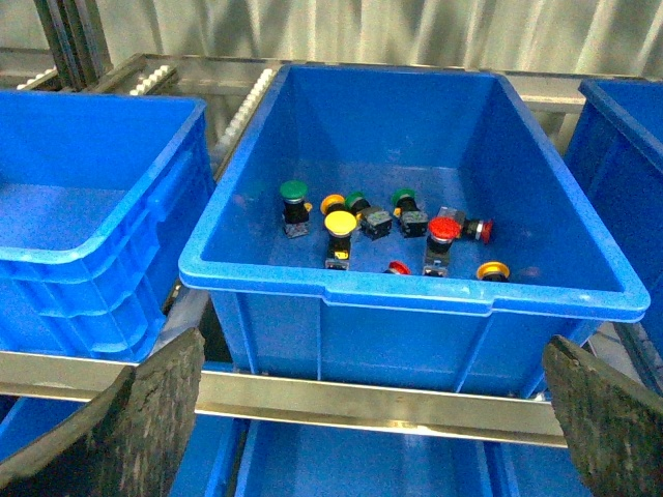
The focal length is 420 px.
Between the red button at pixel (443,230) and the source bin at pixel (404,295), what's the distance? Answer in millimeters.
The actual distance between the red button at pixel (443,230) and the source bin at pixel (404,295) is close to 271mm.
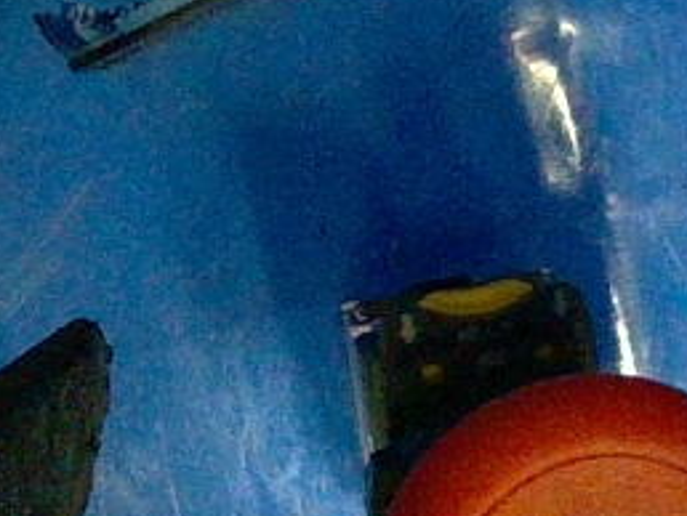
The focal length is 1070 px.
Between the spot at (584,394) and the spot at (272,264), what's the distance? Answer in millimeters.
The actual distance between the spot at (584,394) and the spot at (272,264) is close to 72mm.
